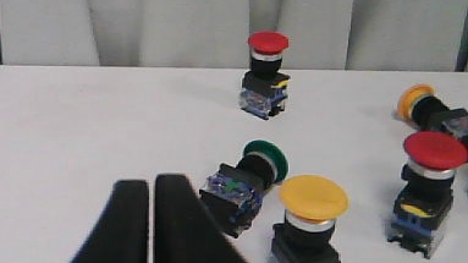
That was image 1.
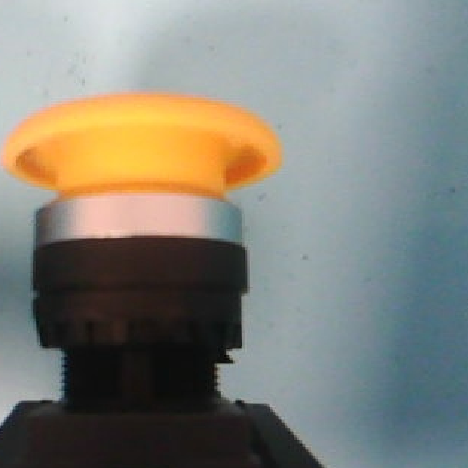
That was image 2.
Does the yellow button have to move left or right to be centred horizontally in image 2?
right
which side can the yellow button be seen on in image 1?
right
